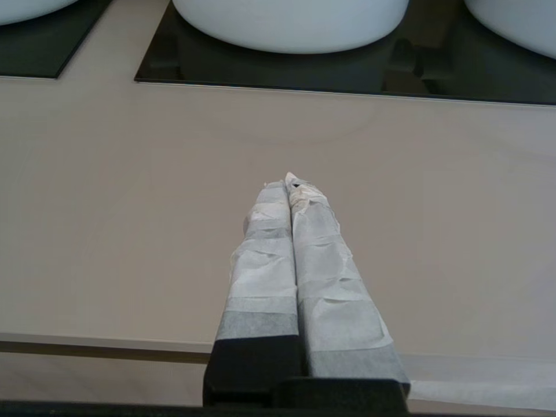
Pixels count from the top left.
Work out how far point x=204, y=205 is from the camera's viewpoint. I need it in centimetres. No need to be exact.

29 cm

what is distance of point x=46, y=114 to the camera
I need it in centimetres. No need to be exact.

35 cm

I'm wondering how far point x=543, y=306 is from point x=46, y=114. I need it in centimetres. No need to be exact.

44 cm

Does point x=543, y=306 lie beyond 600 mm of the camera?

No

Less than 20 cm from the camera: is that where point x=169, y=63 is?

No

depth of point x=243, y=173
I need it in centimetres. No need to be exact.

31 cm

